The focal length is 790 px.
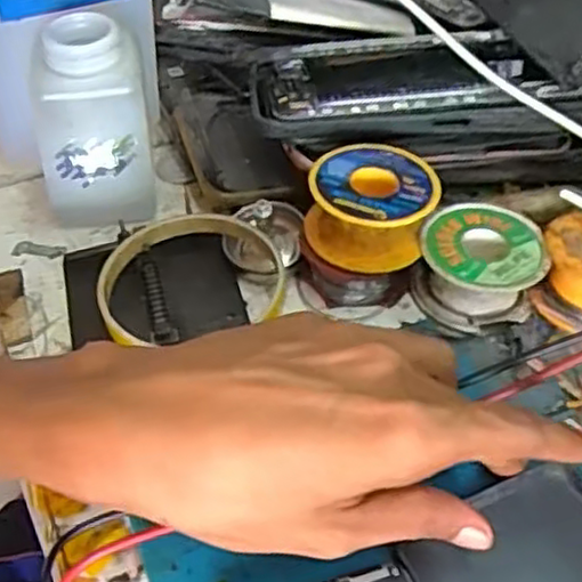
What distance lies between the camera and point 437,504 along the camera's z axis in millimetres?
262

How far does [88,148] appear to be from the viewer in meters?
0.361

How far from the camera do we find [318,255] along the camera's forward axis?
35.5 centimetres

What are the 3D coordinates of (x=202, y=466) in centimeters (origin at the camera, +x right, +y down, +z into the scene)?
(-2.6, 5.0, 22.5)

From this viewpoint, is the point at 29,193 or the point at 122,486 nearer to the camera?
the point at 122,486

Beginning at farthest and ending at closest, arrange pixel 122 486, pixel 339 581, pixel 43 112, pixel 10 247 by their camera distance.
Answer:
pixel 10 247, pixel 43 112, pixel 339 581, pixel 122 486

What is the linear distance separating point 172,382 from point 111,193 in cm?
17.5

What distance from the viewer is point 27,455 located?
0.238 m

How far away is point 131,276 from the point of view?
372 mm

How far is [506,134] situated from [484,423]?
20.0 centimetres

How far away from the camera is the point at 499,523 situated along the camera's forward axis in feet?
0.966

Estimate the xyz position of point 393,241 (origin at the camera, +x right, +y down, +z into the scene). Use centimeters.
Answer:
(4.4, -2.2, 35.3)

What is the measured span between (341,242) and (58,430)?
0.527 ft

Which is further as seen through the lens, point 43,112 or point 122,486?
point 43,112

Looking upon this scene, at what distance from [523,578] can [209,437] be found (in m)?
0.130

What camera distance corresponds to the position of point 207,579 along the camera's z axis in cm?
27.7

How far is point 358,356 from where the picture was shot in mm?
243

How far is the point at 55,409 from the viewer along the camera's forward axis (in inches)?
9.45

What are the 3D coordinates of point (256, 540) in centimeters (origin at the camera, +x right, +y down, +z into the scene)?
(-1.1, 7.5, 23.6)

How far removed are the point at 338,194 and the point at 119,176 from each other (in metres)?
0.111

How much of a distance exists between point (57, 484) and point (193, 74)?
0.307 meters

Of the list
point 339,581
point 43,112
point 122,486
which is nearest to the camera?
point 122,486
